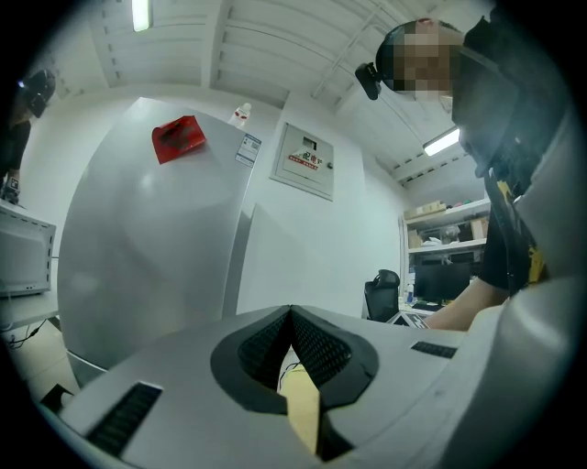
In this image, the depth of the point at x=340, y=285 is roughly 34.6in.
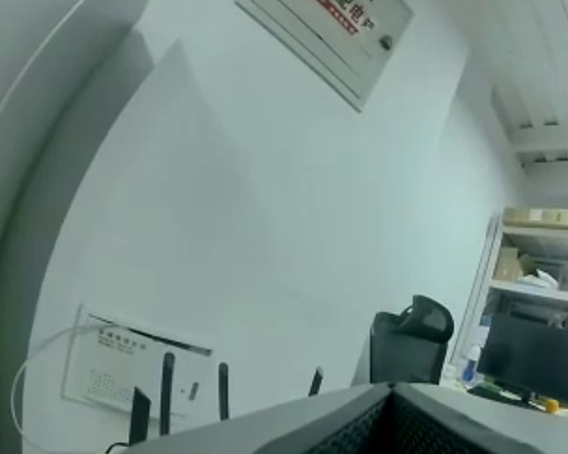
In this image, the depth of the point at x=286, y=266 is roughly 30.6in.
